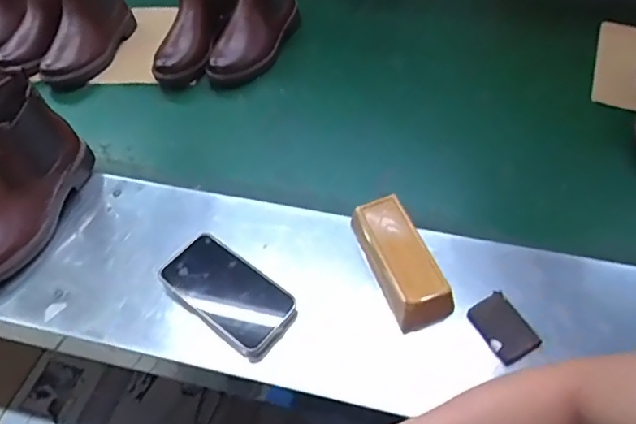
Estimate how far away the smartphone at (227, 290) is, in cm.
61.1
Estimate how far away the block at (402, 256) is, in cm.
61.4
